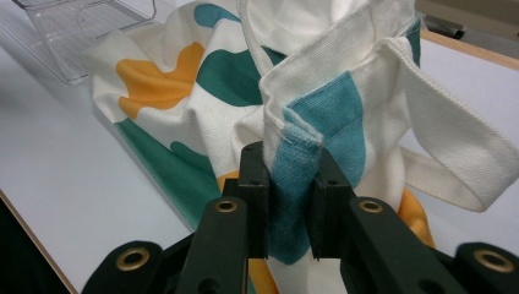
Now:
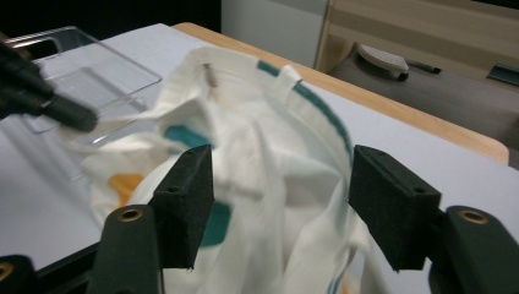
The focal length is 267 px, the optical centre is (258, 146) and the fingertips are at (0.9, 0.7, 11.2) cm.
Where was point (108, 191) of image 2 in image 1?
[114, 80]
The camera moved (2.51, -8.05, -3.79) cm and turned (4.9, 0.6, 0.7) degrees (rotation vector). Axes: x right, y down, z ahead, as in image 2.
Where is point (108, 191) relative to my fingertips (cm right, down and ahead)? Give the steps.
Same point in image 1: (114, 80)
Lens distortion: small
Without the rotation = (114, 80) rotated by (-4.9, -0.6, -0.7) degrees = (112, 105)
Parallax in y = 105 - 191 = -86 px
Pixels from centre = 105 - 146 = -41 px
Depth = (focal length * move down - pixels from centre * move ahead) / parallax = (267 * (-8.05) - (-41) * (-3.79)) / (-86) = (-2149.35 - 155.39) / (-86) = -2304.74 / (-86) = 26.8 cm
Right of the camera ≈ -15.3 cm
Down from the camera ≈ 4.6 cm
Offset = (right, down, depth) - fingertips = (-15.3, 4.6, 26.8) - (0.9, 0.7, 11.2) = (-16.2, 3.9, 15.6) cm
Between the fingers? no
